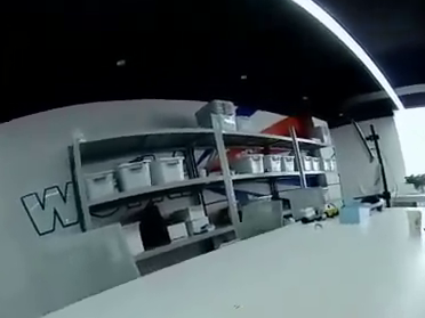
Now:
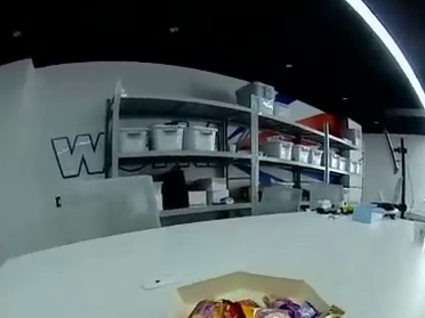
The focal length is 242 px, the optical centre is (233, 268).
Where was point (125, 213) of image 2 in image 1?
[100, 269]
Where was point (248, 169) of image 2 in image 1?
[223, 190]
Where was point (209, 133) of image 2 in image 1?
[176, 163]
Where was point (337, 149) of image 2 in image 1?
[308, 151]
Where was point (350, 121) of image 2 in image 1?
[314, 119]
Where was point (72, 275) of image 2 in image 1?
out of view
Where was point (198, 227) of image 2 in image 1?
[178, 271]
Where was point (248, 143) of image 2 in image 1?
[218, 163]
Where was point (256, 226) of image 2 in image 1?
[240, 256]
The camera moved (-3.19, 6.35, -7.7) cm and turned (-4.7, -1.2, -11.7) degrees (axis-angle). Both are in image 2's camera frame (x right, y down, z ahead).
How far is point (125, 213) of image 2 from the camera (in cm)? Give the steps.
In image 1: (100, 269)
Lens distortion: too large to triangulate
Estimated depth ≈ 96.8 cm
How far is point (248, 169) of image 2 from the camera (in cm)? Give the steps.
In image 1: (223, 190)
Lens distortion: too large to triangulate
Estimated depth ≈ 312.7 cm
